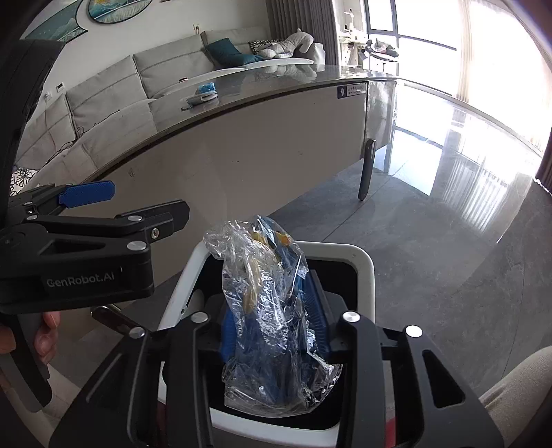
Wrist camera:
**Question:** Depth of the point at 352,111 from the viewer?
**Answer:** Roughly 41.5 cm.

**Question:** Check if the point at 149,68 is closer to camera than the point at 321,266. Answer yes or no.
**Answer:** No.

**Question:** Estimate how far from the lens the point at 319,323 is.
**Answer:** Roughly 8.3 cm.

**Question:** Please tell me the depth of the point at 308,44 as seen from the camera.
**Answer:** Roughly 151.5 cm.

**Question:** depth of the point at 294,96
**Answer:** Roughly 30.9 cm.

**Question:** What depth would a depth sensor at the camera report for the point at 231,383?
**Answer:** Roughly 8.0 cm.

**Question:** How distant is the point at 308,44 from the point at 319,323?
**Answer:** Roughly 235.7 cm.

